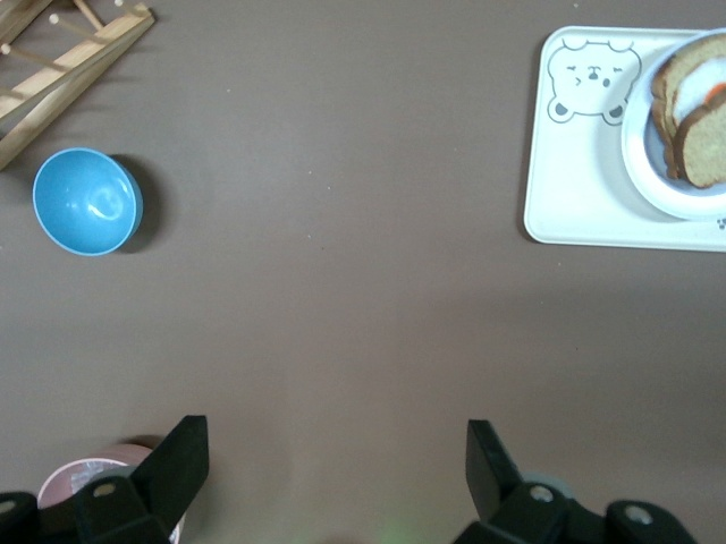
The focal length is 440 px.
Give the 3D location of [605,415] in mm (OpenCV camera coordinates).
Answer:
(343, 199, 628)

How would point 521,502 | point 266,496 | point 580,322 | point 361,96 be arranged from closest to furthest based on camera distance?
1. point 521,502
2. point 361,96
3. point 580,322
4. point 266,496

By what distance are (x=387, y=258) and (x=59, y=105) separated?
471mm

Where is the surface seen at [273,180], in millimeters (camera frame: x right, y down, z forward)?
(-125, -130, 591)

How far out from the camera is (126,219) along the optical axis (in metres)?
0.591

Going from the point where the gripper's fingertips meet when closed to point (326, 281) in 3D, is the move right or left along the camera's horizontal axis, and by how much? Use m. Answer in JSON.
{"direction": "left", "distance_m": 0.046}

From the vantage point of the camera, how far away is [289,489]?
67.7cm

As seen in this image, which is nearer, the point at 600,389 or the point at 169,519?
the point at 169,519

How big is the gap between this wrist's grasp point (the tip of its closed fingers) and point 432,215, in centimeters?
46.3

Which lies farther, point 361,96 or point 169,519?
point 361,96

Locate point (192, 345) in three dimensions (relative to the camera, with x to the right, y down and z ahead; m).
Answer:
(-0.254, 0.099, 0.639)

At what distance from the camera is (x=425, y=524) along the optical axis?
68.0 centimetres

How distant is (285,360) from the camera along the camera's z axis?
0.638 m

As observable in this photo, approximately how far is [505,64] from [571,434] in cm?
52.3

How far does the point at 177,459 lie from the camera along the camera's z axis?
0.126m

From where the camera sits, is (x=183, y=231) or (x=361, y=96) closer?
(x=361, y=96)

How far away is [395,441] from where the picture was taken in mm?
656

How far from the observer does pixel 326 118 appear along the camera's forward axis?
575mm

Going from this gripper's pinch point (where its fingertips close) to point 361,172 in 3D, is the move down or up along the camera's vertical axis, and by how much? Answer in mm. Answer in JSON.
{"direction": "up", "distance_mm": 201}

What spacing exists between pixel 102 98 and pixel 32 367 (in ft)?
1.349

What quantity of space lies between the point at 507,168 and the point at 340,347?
1.100 feet

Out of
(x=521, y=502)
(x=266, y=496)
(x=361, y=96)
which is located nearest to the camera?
(x=521, y=502)

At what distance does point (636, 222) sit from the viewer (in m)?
0.583

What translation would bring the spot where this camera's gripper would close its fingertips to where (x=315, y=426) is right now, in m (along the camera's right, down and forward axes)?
(-0.065, 0.162, 0.492)

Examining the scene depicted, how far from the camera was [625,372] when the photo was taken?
613 millimetres

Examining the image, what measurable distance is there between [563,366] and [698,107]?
361mm

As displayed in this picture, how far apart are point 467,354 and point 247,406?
333 mm
